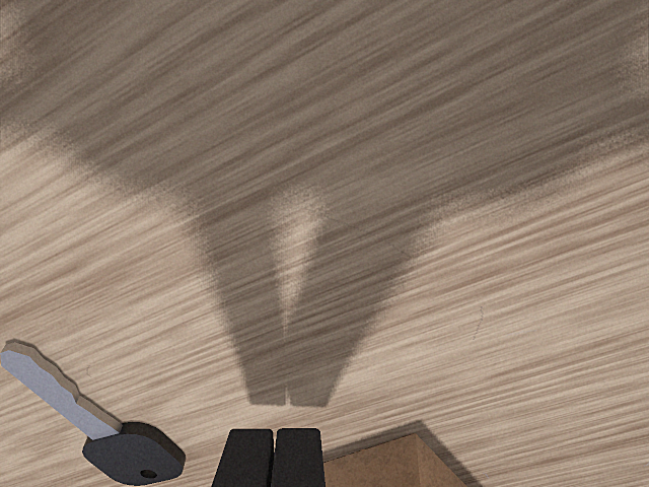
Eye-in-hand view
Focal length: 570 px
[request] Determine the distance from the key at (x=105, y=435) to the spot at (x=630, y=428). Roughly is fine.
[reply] They're about 114 mm apart.
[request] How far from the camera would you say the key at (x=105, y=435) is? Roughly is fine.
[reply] Approximately 126 mm.
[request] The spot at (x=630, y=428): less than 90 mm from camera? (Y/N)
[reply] N.
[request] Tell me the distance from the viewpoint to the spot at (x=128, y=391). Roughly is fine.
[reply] That's 120 mm.
